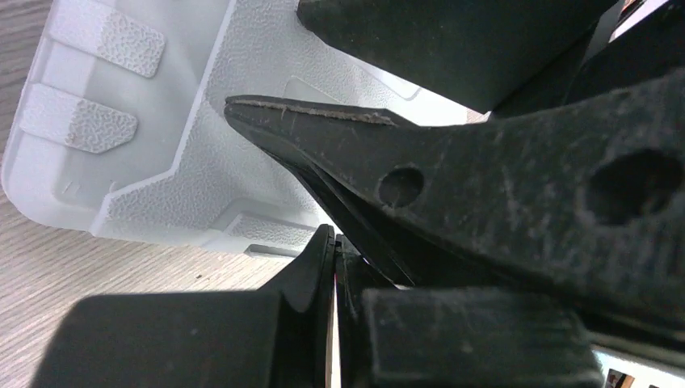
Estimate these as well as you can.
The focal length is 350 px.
Give me the depth of the point at [34, 250]. In centimeters, please. Tell me briefly.
The point at [34, 250] sits about 13.4 centimetres away.
Give me the depth of the point at [77, 102]. In centimeters, please. Tell me briefly.
The point at [77, 102] sits about 10.5 centimetres away.
Give me the depth of the point at [490, 256]. In centimeters, please. Tell me briefly.
The point at [490, 256] sits about 4.6 centimetres away.
Give me the depth of the point at [209, 243]. In centimeters, please. Tell me briefly.
The point at [209, 243] sits about 13.3 centimetres away.
Give me the depth of the point at [37, 134]. In centimeters, please. Tell me briefly.
The point at [37, 134] sits about 10.3 centimetres away.
